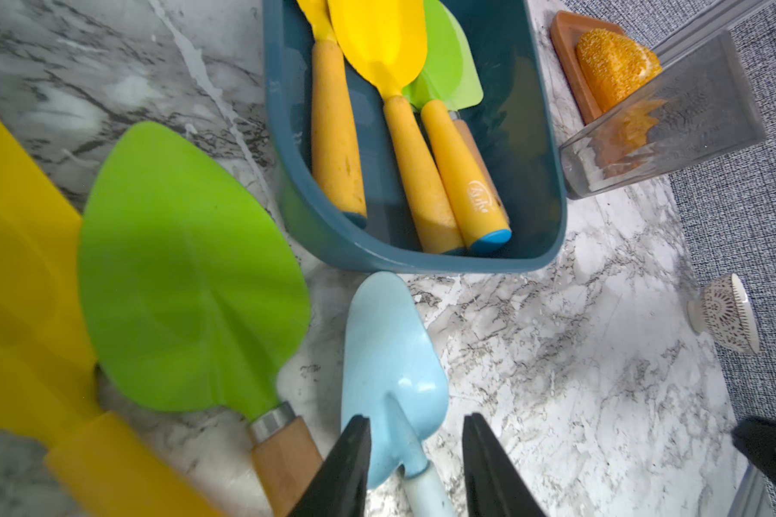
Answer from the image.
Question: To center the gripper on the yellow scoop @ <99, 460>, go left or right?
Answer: left

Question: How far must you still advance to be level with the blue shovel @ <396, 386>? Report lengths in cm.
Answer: 3.3

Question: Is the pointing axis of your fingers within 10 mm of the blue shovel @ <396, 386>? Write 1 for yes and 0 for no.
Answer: 0

